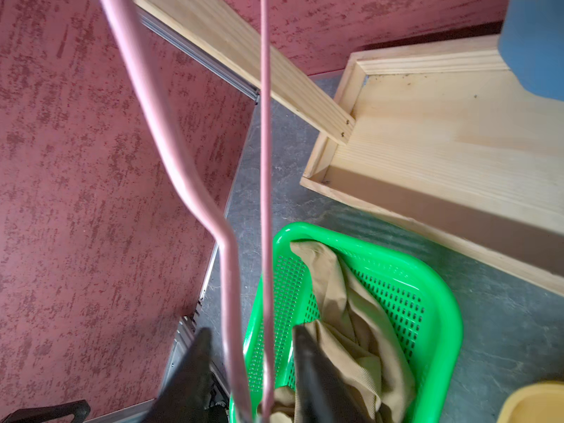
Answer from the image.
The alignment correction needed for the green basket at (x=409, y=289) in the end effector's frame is 8.9 inches right and 6.3 inches down.
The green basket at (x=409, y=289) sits 13.3 inches from the gripper's fingertips.
